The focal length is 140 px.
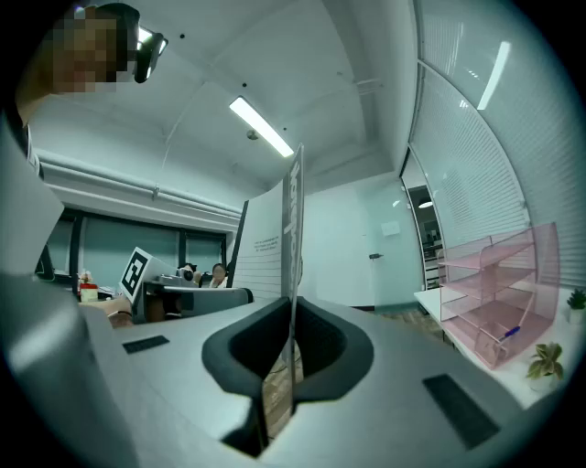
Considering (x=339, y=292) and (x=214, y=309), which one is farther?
(x=339, y=292)

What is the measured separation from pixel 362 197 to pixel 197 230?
3.097 m

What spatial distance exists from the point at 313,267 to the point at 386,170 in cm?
238.0

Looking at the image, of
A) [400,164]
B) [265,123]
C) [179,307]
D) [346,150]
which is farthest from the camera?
[346,150]

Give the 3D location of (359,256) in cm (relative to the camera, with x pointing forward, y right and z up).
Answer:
(225.6, 113.8, -43.1)

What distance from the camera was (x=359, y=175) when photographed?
2.525m

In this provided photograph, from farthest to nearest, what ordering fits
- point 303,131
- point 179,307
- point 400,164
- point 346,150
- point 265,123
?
point 346,150
point 303,131
point 400,164
point 265,123
point 179,307

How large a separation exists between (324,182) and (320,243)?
1.338 metres

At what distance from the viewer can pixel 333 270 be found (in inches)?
95.24

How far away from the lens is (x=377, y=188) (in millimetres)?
2299

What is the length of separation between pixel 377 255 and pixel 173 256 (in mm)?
3339

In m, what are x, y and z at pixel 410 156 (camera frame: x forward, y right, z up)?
(1.518, 1.705, 1.098)

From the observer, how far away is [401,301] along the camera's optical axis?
1.782 m

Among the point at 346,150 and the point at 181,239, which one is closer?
the point at 181,239

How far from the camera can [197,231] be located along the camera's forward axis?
220.4cm

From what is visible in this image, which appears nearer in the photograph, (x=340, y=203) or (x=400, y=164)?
(x=400, y=164)

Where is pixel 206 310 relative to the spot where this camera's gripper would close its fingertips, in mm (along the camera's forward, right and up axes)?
(18, -88, -33)

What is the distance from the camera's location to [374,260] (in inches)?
83.37

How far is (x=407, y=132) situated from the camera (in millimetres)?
1199

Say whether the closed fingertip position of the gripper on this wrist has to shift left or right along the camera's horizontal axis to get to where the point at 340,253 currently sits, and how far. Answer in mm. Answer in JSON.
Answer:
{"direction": "right", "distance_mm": 846}

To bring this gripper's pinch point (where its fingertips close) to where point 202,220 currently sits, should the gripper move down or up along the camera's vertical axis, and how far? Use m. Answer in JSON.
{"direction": "up", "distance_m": 0.238}

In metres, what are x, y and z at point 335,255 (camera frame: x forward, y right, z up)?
(2.460, 0.764, -0.438)

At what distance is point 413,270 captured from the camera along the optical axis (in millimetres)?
1789

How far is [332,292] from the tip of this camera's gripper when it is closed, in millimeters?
2581

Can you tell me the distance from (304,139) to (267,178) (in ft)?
4.437

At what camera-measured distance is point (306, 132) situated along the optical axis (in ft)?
7.587

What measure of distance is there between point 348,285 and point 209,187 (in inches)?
119.34
